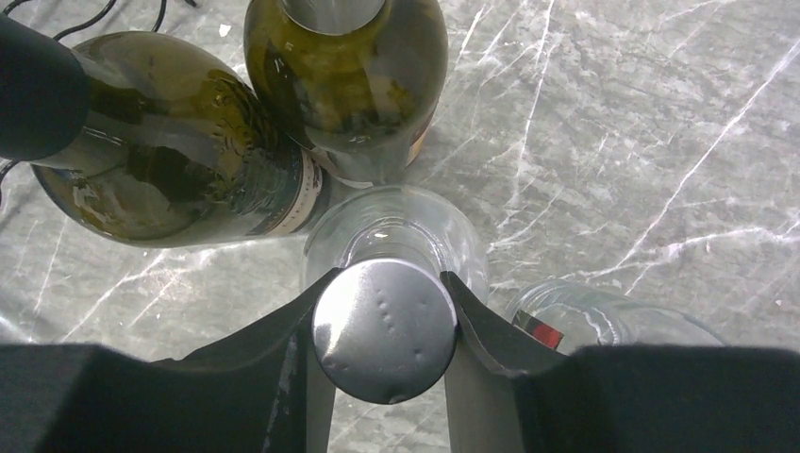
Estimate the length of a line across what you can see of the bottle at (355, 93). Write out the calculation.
Actual size ≈ 6.5 cm
Edge pixels: (257, 93), (440, 93)
Size in the image = 440 − 257 = 183 px
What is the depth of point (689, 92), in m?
0.343
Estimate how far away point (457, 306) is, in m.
0.104
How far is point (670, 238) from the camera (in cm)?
34.0
